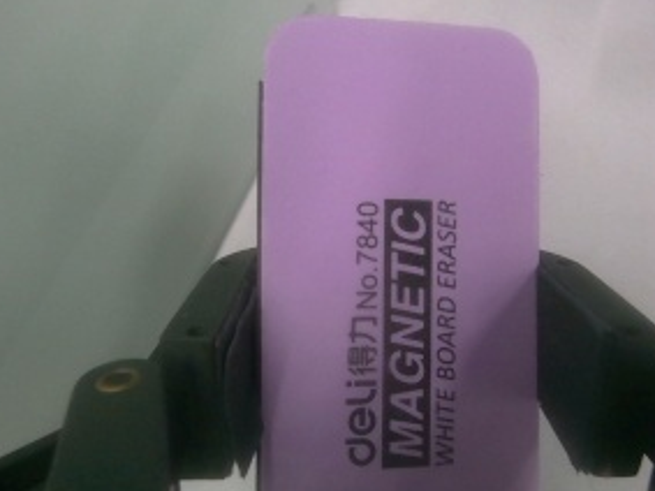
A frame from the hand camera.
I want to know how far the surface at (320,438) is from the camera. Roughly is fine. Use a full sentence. The surface at (320,438) sits 3 inches from the camera.
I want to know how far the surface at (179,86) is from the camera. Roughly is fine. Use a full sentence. The surface at (179,86) sits 6 inches from the camera.
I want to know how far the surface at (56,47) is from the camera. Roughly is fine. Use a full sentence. The surface at (56,47) sits 5 inches from the camera.
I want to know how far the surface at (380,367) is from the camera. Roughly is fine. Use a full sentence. The surface at (380,367) sits 3 inches from the camera.
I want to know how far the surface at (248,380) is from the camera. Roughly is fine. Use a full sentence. The surface at (248,380) sits 3 inches from the camera.
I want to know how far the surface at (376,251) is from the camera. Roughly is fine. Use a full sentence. The surface at (376,251) sits 3 inches from the camera.
